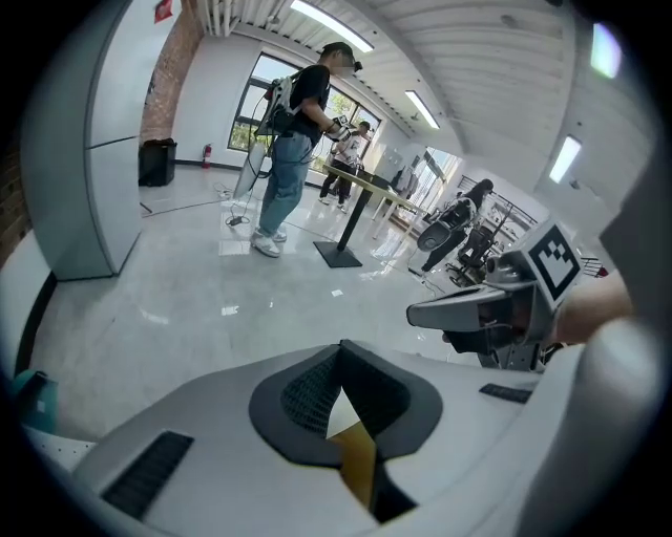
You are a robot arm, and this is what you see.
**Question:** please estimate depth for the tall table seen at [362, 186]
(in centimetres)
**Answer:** 85.7 cm.

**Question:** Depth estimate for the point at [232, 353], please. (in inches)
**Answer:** 21.5 in.

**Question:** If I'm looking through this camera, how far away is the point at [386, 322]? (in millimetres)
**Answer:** 1069 mm.

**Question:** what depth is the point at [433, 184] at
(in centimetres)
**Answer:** 474.6 cm.

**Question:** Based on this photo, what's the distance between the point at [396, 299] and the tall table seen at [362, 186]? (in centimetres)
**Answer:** 97.8 cm.

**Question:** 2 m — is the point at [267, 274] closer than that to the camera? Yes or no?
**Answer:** Yes.

